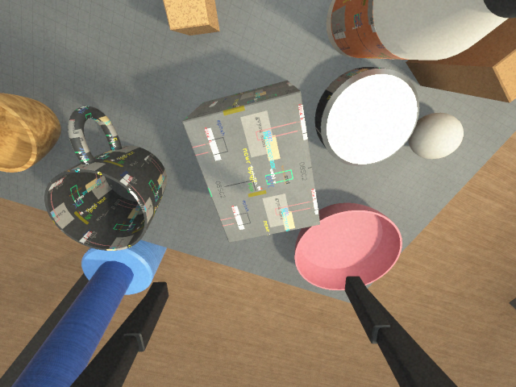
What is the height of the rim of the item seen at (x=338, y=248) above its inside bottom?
2.7 cm
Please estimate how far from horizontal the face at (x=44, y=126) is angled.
79°
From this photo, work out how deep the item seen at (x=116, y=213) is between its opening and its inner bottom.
7.3 cm
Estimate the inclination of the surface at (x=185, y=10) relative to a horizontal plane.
0°
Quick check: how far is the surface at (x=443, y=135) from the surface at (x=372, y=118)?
6.4 cm
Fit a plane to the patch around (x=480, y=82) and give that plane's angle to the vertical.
0°
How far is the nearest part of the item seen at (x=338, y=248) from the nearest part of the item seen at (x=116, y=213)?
15.5 cm
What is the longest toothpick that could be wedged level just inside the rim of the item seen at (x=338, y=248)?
11.9 cm
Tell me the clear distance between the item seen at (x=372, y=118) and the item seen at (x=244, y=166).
1.9 cm
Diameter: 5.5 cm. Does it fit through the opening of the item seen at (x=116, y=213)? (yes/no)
Yes
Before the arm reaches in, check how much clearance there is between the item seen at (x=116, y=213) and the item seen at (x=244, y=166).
5.7 cm
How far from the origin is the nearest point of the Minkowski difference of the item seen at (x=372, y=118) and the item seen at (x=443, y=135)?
0.7 cm
